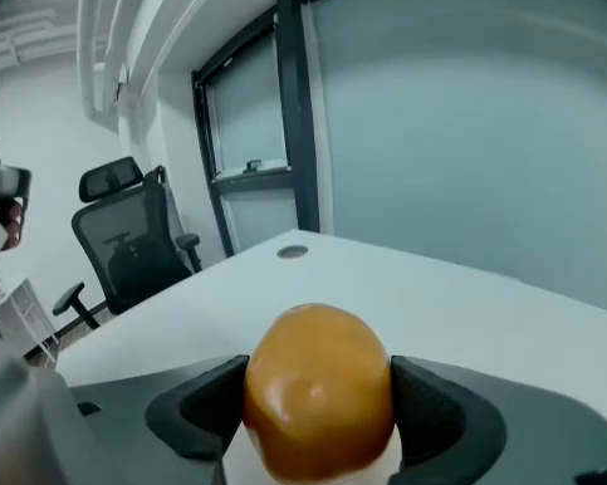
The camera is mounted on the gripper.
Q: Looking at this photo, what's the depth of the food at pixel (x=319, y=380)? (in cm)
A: approx. 5.8 centimeters
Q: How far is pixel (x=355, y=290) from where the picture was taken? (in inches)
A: approx. 10.9 inches
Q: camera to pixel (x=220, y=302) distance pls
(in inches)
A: approx. 11.4 inches
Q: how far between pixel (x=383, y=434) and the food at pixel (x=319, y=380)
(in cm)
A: approx. 4.2 centimeters
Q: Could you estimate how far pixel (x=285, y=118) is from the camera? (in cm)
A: approx. 79.5 centimeters
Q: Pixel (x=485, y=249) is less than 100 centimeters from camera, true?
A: yep
